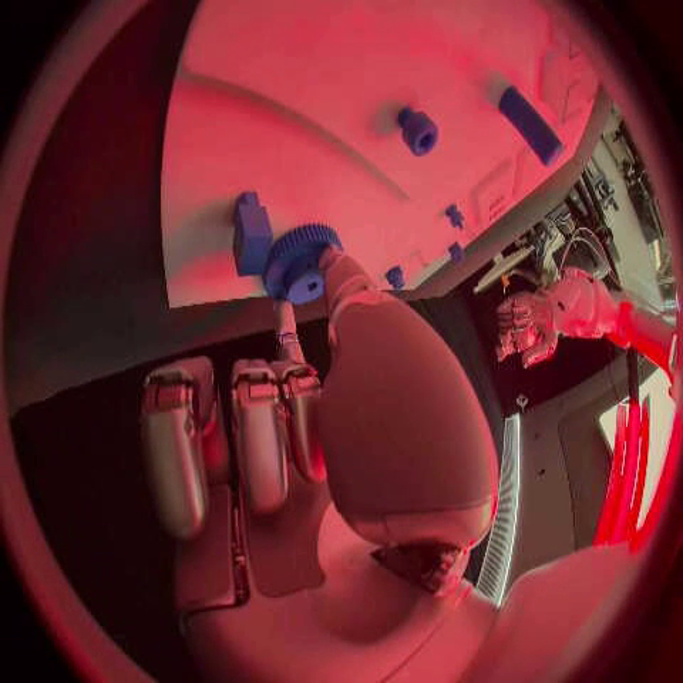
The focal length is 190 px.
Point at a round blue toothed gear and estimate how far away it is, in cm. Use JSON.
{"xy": [292, 271], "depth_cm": 11.1}
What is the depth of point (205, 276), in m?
0.097
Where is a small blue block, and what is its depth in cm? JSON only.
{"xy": [252, 242], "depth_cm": 6.5}
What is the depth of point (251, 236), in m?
0.063
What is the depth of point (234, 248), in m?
0.075
